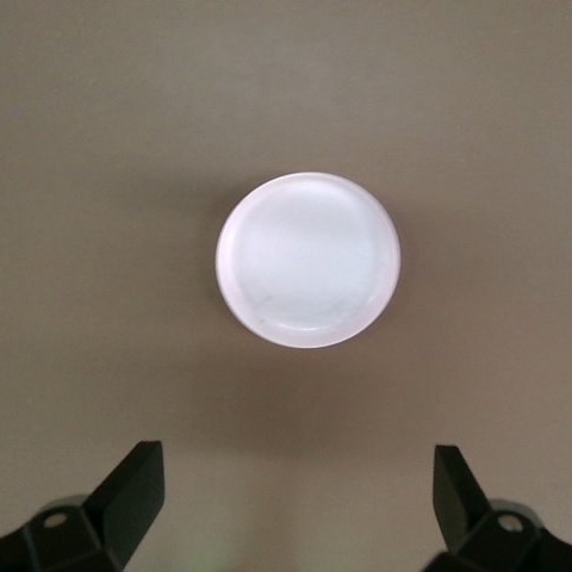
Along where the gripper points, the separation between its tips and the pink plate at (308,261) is 32.8 centimeters.
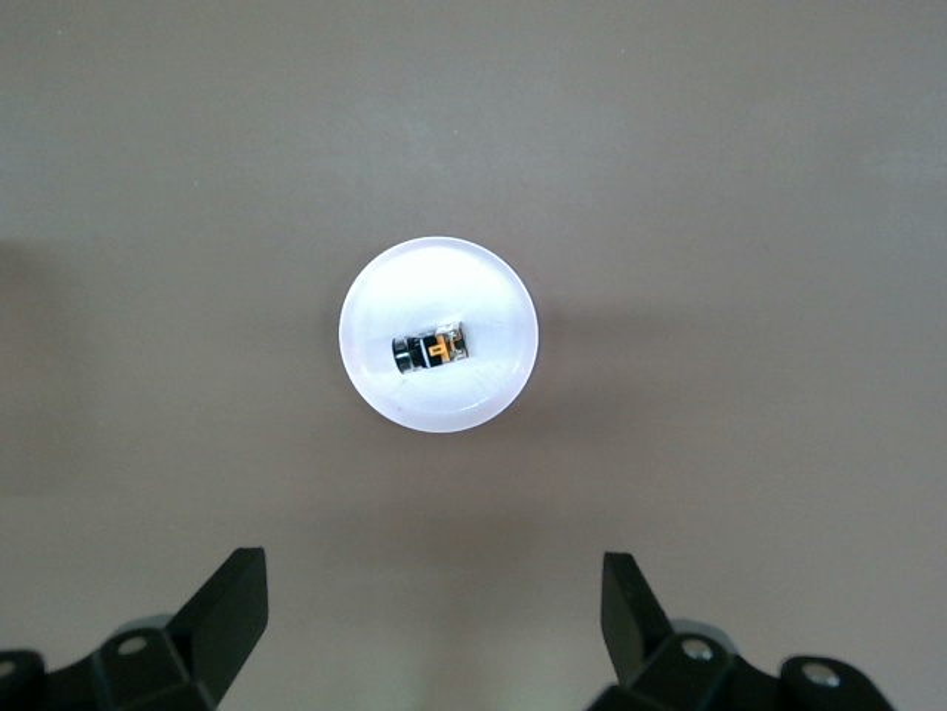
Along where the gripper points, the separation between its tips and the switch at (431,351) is 35.8 centimeters.
